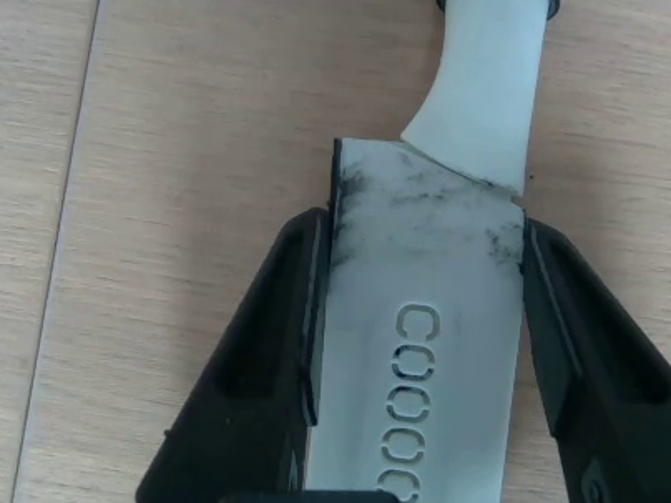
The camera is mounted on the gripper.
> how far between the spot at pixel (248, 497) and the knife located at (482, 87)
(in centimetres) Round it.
10cm
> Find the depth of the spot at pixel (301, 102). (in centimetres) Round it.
14cm
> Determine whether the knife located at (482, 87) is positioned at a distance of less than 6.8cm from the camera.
no
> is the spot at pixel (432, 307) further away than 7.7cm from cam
yes
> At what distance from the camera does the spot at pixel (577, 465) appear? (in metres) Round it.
0.08m
